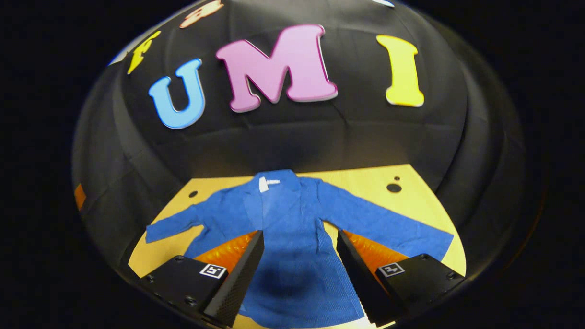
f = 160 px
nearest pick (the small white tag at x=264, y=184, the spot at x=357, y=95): the spot at x=357, y=95
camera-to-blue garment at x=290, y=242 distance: 13.2 in
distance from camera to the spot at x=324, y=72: 14.0 in
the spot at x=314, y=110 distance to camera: 17.5 in
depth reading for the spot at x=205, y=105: 18.0 in
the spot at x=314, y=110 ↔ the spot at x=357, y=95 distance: 5.7 in
